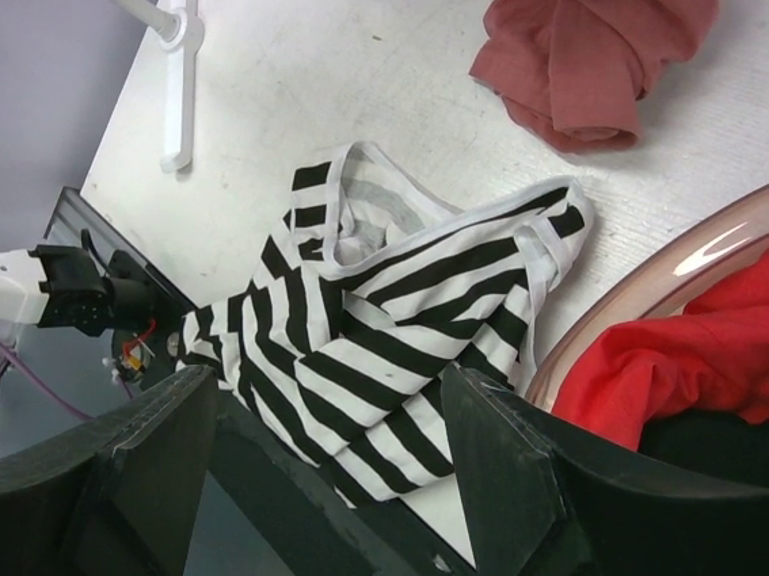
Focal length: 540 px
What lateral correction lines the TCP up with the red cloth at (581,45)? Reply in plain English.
Estimate: 166 mm right.

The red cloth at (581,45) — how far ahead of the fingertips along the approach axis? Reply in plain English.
The red cloth at (581,45): 269 mm.

